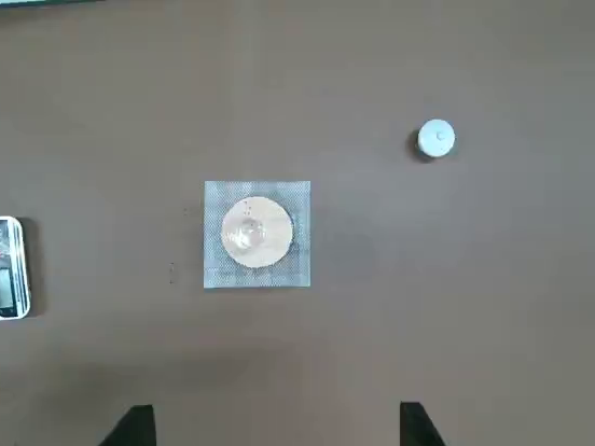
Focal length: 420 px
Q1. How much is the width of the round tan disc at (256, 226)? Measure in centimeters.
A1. 8 centimeters

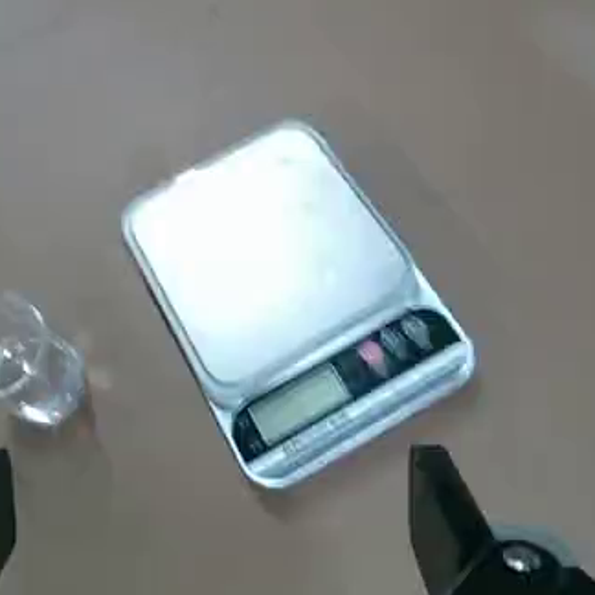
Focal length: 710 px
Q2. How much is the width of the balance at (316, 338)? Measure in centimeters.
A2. 14 centimeters

